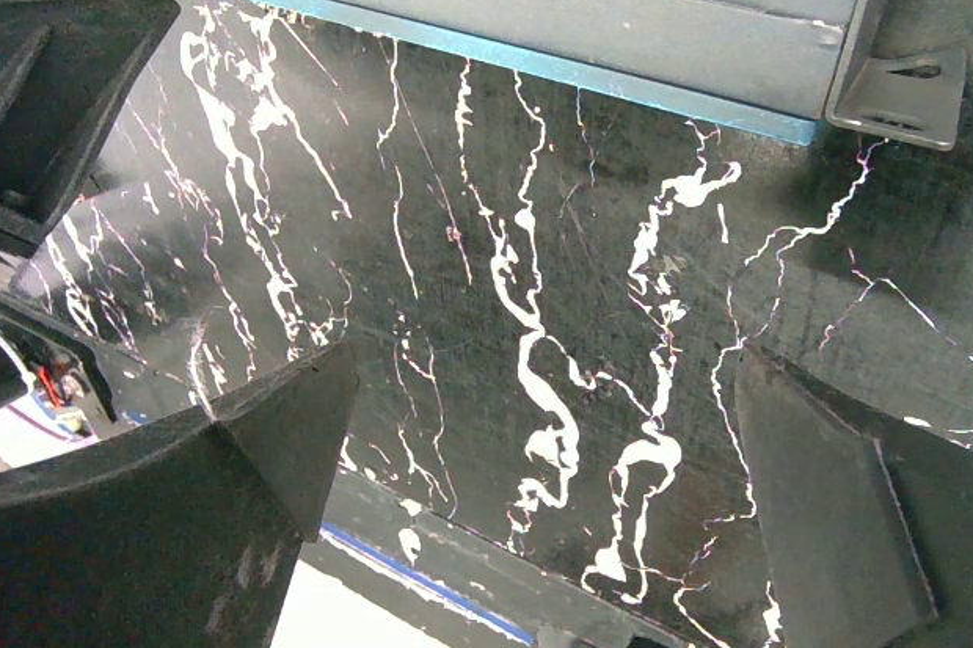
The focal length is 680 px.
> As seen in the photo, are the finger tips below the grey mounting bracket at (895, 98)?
Yes.
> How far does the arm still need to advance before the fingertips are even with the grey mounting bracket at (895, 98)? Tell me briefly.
Close to 2.2 cm.
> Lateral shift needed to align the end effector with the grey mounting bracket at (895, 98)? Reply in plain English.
Roughly 6.7 cm to the right for the grey mounting bracket at (895, 98).
